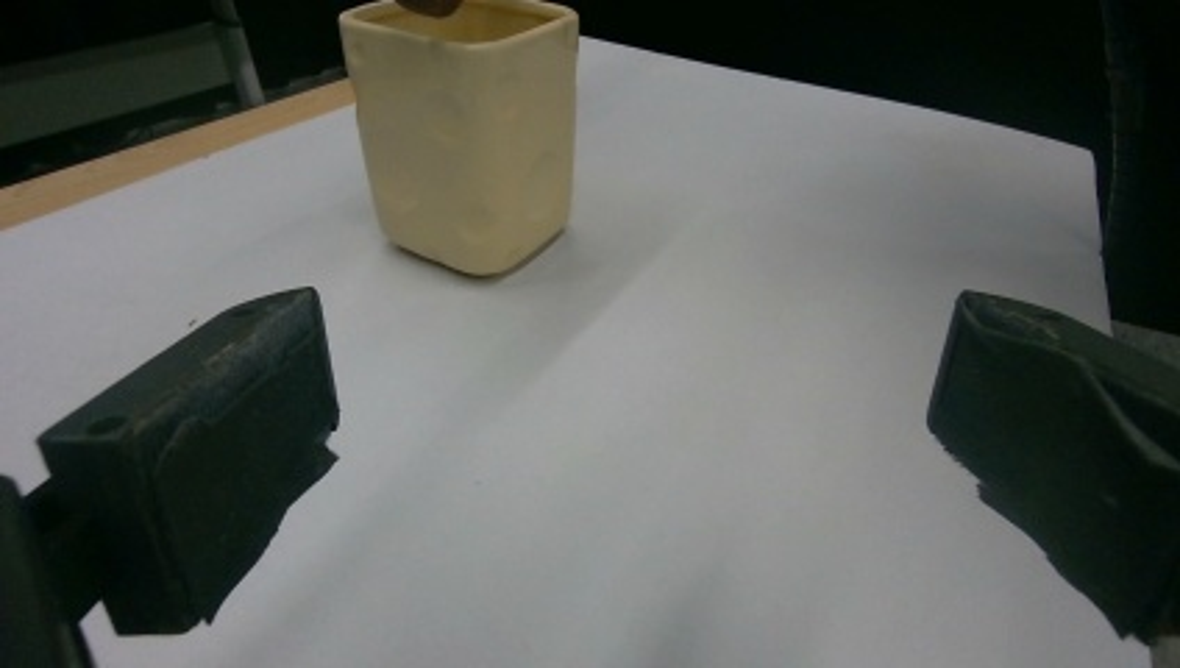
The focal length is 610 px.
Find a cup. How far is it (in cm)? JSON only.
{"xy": [466, 84], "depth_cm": 23.2}
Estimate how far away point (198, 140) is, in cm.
44.4
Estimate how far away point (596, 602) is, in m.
0.179
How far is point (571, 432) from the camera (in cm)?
22.8
